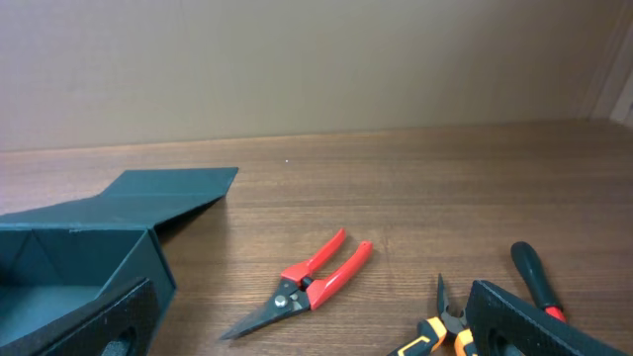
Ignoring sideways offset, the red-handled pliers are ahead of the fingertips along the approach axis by 6.0 in.
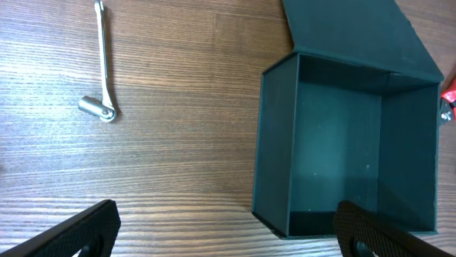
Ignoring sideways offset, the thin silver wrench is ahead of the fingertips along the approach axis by 6.0 in.
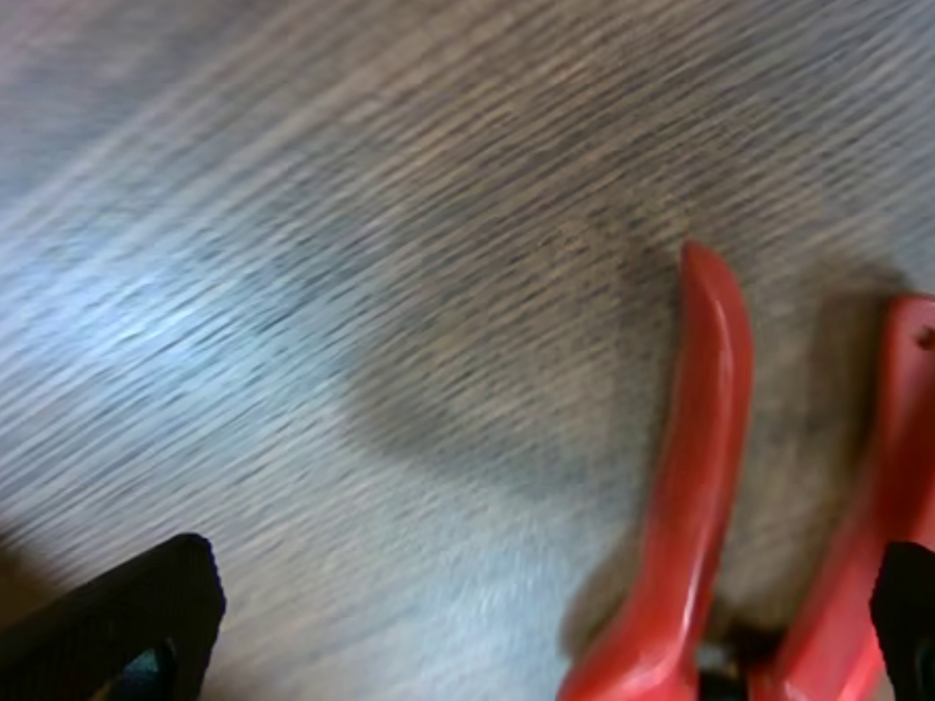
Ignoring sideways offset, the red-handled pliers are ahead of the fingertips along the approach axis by 0.3 in.
